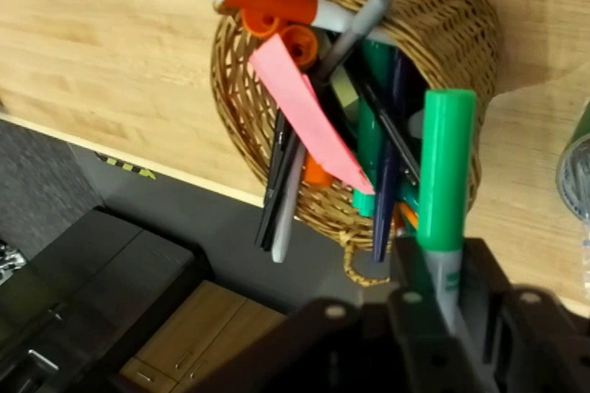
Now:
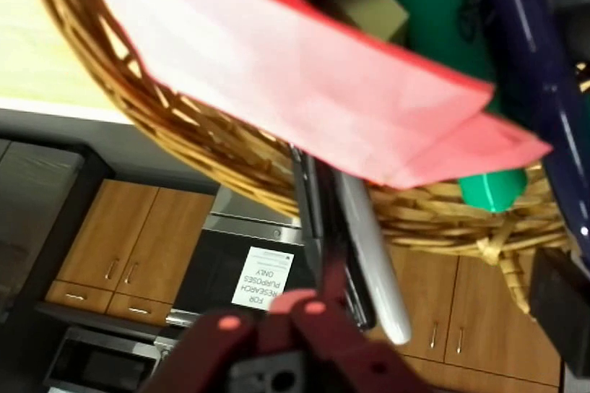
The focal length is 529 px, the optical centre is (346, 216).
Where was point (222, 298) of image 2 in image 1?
out of view
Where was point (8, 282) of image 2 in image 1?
[93, 349]
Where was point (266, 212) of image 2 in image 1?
hidden
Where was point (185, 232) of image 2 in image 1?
hidden
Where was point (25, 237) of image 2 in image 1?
[123, 312]
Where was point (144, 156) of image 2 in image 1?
[242, 268]
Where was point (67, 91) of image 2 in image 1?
[208, 170]
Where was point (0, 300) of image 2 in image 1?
[80, 363]
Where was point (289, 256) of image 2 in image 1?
out of view
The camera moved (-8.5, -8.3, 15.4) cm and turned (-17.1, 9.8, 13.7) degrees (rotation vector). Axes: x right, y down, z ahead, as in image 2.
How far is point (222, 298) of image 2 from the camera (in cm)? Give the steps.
In image 1: out of view, so can't triangulate
Depth by eye: about 232.9 cm
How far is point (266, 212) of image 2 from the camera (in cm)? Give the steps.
In image 1: hidden, so can't triangulate
Depth by eye: about 251.6 cm
